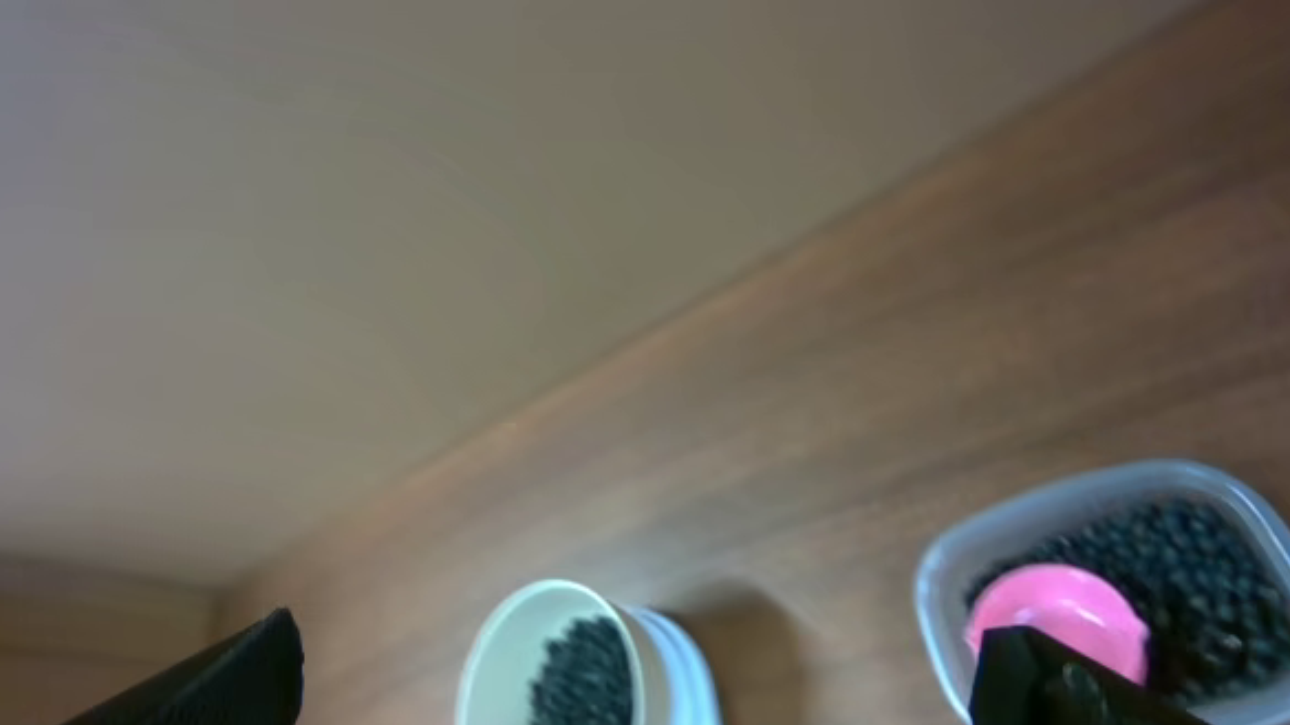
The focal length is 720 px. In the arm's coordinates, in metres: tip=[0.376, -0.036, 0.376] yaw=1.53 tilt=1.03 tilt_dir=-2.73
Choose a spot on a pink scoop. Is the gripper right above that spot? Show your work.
Pink scoop: pixel (1057, 598)
Spot straight below the gripper: (1081, 723)
Error right in the picture ≈ 0.008 m (measured in the arm's xy plane; from this camera angle, the point appears left of the landing spot)
Error up in the picture ≈ 0.058 m
Picture right, in the arm's axes = (cos(yaw), sin(yaw)) = (cos(1.53), sin(1.53)) = (0.041, 0.999)
Picture up, in the arm's axes = (-sin(yaw), cos(yaw)) = (-0.999, 0.041)
Move = error right * picture right + error up * picture up = 0.008 * (0.041, 0.999) + 0.058 * (-0.999, 0.041) = (-0.058, 0.010) m
Target = tip + move = (0.376, -0.036) + (-0.058, 0.010) = (0.318, -0.026) m
Length of the move = sqrt((-0.058)^2 + 0.010^2) = 0.059 m
Lined up (within 0.02 m)? 0.059 >= 0.02, so no
